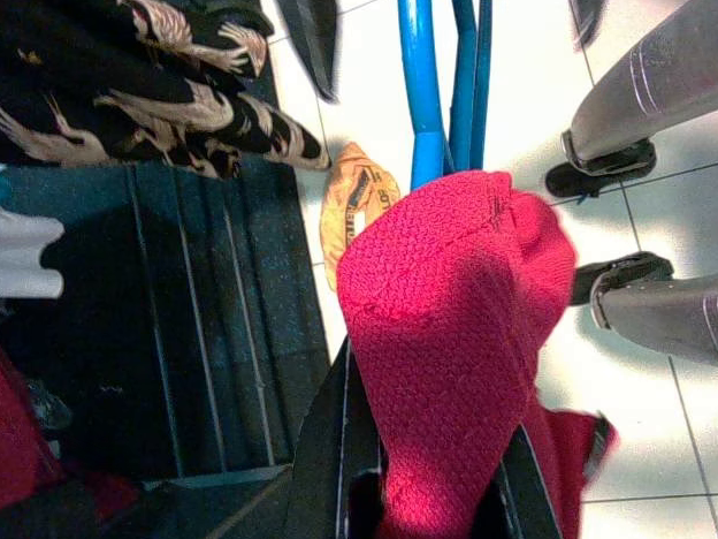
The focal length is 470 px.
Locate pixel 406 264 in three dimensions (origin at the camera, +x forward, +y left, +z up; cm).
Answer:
(6.6, -0.7, 0.1)

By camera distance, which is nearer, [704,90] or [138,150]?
[704,90]

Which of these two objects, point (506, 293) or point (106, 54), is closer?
point (506, 293)

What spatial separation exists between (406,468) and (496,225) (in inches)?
1.51

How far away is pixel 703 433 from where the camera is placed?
0.746 meters

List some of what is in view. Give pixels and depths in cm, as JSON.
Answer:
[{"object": "red cloth", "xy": [453, 339], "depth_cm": 6.2}]

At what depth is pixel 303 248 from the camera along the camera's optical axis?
98.5 centimetres

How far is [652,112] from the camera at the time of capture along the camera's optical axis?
41.4 cm

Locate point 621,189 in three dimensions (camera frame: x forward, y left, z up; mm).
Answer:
(821, -466, 142)

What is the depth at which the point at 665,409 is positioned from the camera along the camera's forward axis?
768mm

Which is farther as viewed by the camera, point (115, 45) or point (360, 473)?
point (115, 45)

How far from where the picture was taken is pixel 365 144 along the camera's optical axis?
973 millimetres

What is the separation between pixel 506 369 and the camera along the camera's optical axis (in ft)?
0.209

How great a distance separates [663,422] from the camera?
0.767 meters

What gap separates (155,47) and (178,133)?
12.9 cm

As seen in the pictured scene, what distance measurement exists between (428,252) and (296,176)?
98.4 cm

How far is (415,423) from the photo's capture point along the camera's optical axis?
0.062 meters

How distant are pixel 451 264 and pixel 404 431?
0.077 feet
